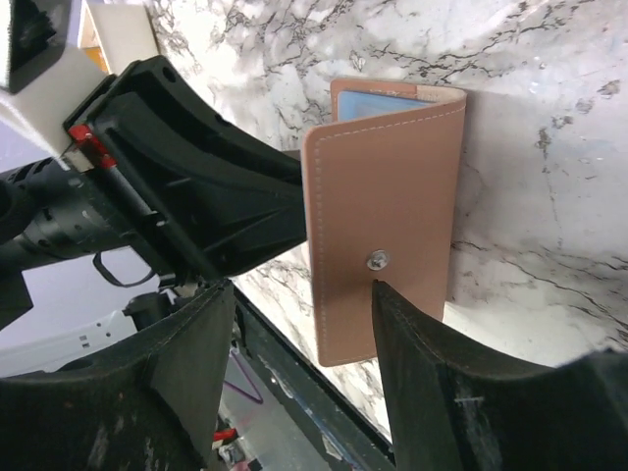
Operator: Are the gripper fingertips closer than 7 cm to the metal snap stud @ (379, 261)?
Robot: yes
